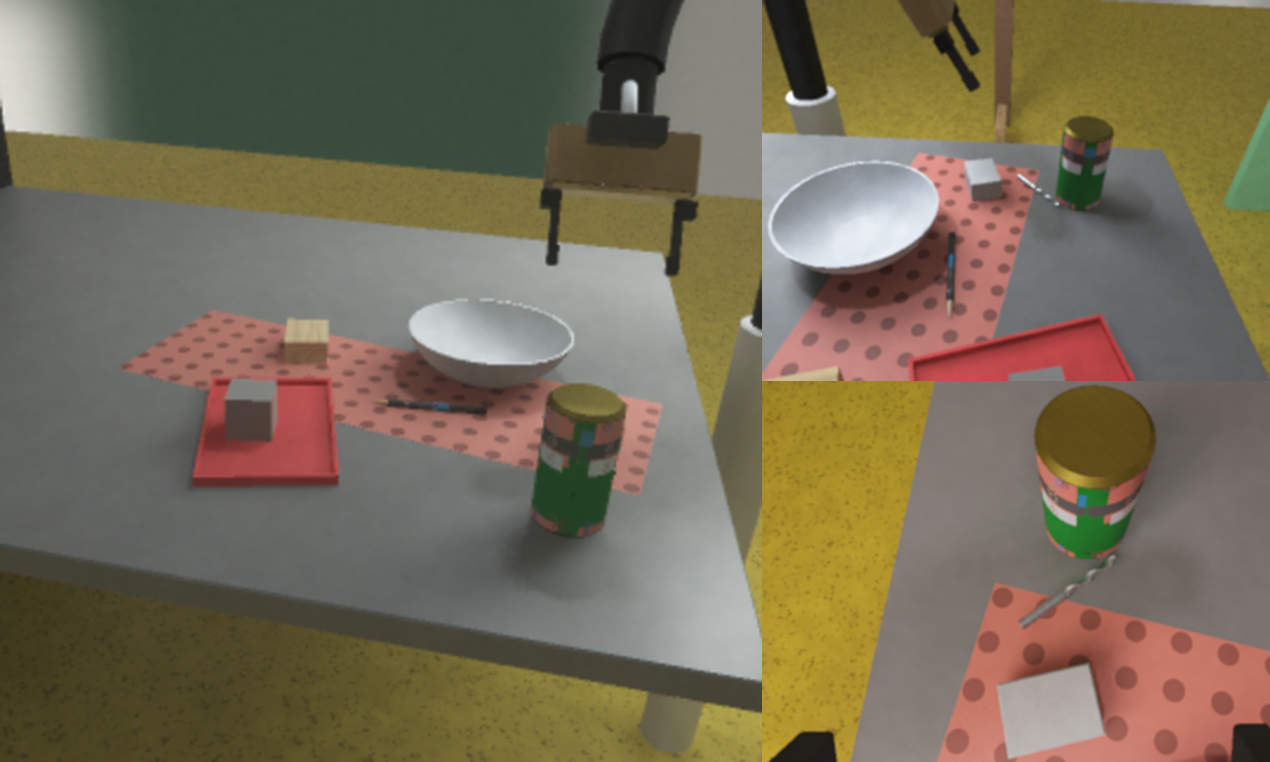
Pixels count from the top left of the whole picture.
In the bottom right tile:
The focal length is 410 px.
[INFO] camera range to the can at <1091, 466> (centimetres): 20.5
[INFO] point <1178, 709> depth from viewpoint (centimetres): 27.7
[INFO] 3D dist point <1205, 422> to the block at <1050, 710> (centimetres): 27.7
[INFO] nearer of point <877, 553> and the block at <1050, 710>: block at <1050, 710>
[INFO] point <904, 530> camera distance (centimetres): 34.4
